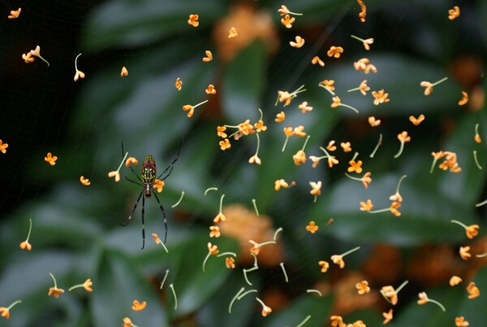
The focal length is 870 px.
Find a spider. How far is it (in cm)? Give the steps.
Pixel: (148, 187)
Edges: (142, 248), (153, 157)
Apparent span = sqrt((153 - 142)^2 + (248 - 157)^2) = 92 px
Actual span: about 5.3 cm
Depth = focal length * actual span / apparent span = 870 * 5.3 / 92 = 50.1 cm
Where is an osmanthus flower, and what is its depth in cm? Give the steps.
Pixel: (26, 241)
Edges: (24, 249), (31, 219)
Apparent span = sqrt((31 - 24)^2 + (249 - 219)^2) = 31 px
Actual span: about 1.8 cm
Depth = focal length * actual span / apparent span = 870 * 1.8 / 31 = 50.5 cm
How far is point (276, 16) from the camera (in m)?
0.513
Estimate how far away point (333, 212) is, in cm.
47.6
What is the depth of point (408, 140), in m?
0.494
